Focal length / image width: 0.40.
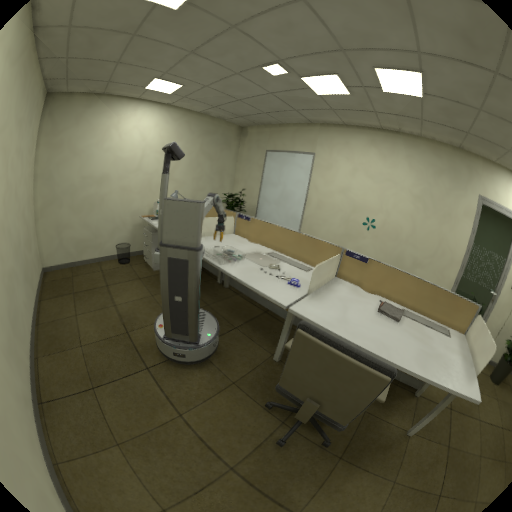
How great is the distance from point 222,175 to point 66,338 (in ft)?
12.79

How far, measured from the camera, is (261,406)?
4.013 feet

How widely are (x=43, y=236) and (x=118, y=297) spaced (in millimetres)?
1684

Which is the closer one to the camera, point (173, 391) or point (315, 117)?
point (173, 391)

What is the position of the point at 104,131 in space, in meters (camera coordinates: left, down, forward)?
(2.243, -1.844, 2.063)

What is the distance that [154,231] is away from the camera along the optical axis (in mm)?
2731

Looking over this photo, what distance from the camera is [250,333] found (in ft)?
6.60

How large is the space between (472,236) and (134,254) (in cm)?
524.1

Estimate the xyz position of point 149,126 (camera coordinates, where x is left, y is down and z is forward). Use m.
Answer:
(1.725, -2.097, 2.560)

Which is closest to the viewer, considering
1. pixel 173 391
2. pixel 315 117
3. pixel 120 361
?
pixel 173 391

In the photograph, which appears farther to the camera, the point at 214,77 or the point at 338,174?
the point at 338,174

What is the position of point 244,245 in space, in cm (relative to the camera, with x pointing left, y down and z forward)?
(12.7, -11.6, 226.3)

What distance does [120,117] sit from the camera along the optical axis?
2142 mm

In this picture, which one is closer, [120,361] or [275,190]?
[120,361]

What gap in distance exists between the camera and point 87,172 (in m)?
2.13

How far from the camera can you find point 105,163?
2296 mm

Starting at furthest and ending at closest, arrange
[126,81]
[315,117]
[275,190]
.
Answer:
[275,190], [315,117], [126,81]

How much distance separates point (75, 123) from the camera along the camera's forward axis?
1660mm

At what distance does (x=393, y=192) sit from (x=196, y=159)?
3.37 metres

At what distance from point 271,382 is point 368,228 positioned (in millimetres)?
2407

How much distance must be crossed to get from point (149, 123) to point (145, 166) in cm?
73.9

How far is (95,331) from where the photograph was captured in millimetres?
1474

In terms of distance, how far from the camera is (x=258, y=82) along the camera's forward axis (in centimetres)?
180.1
